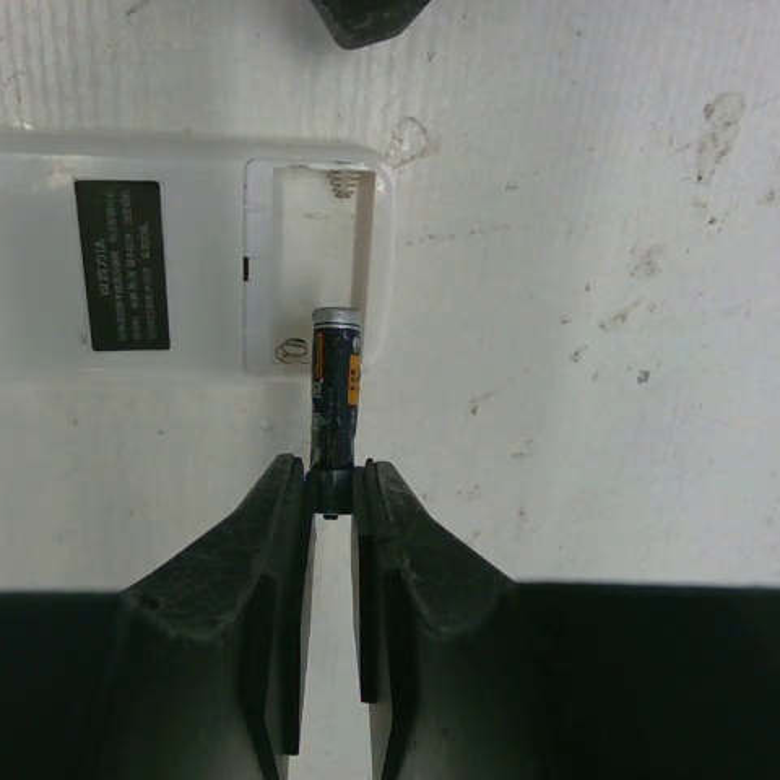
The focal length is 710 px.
**The dark label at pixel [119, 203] stays where it is. Does the dark battery need to be moved left or right to reach it?**
left

**Is a finger opening of 3 cm wide enough for the dark label? Return a boolean.**
true

